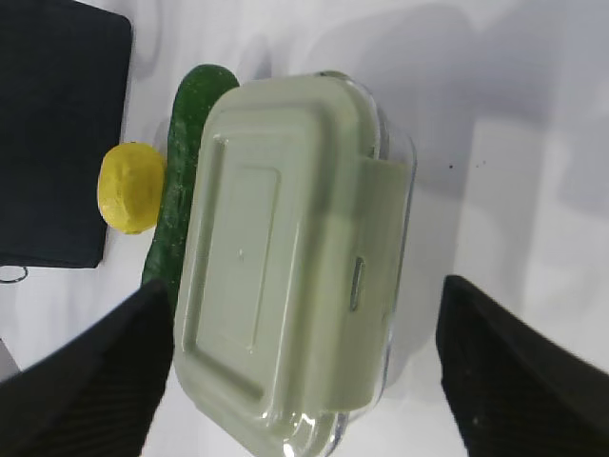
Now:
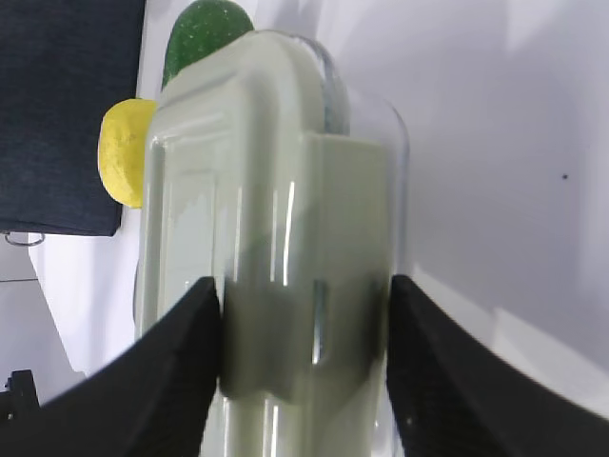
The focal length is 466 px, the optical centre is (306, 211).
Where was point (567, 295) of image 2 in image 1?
[461, 239]
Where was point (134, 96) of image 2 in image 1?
[118, 143]
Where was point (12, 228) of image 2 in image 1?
[4, 261]
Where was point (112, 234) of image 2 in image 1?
[95, 266]
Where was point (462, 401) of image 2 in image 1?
on the gripper
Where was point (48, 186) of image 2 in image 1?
[40, 222]
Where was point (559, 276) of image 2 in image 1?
[455, 229]
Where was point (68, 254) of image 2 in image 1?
[36, 297]
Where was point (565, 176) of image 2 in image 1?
[454, 168]
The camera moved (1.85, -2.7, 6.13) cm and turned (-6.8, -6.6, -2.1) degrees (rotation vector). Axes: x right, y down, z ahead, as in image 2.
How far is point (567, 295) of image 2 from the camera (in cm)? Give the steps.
In image 1: (461, 239)
Lens distortion: small
Without the rotation = (461, 239) rotated by (6.8, 6.6, 2.1) degrees = (523, 191)
Shift in y = 191 − 295 = -104 px
Pixels from centre = 191 − 211 = -20 px
Depth = (focal length × move down − pixels from centre × move ahead) / shift = (466 × (-2.7) − (-20) × 6.13) / (-104) = (-1258.2 − (-122.6)) / (-104) = -1135.6 / (-104) = 10.9 cm
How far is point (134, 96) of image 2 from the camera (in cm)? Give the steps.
In image 1: (118, 143)
Lens distortion: small
Without the rotation = (118, 143) rotated by (6.8, 6.6, 2.1) degrees = (178, 83)
Shift in x = 178 − 134 = 44 px
Pixels from centre = 178 − 306 = -128 px
Depth = (focal length × move right − pixels from centre × move ahead) / shift = (466 × 1.85 − (-128) × 6.13) / 44 = (862.1 − (-784.64)) / 44 = 1646.74 / 44 = 37.4 cm
